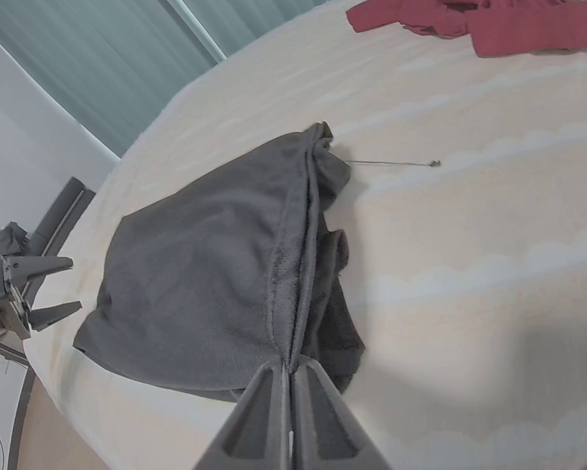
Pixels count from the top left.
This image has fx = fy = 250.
If you measured straight from the spot at column 109, row 49 to the spot at column 65, row 183 with a ruler, what would you get in millimetres? Digits only.
1168
Which of these two is further from the camera: the spot at column 109, row 49, the spot at column 474, row 419?
spot at column 109, row 49
depth check: the spot at column 397, row 267 beyond the spot at column 393, row 35?
no
I want to know how far the spot at column 151, row 323 is from the camera. In millimetres, please. Digits only.
164
Find the real distance, not the image one, between the spot at column 397, row 267 and the spot at column 151, row 323. In millimetres, please. Digits only.
171
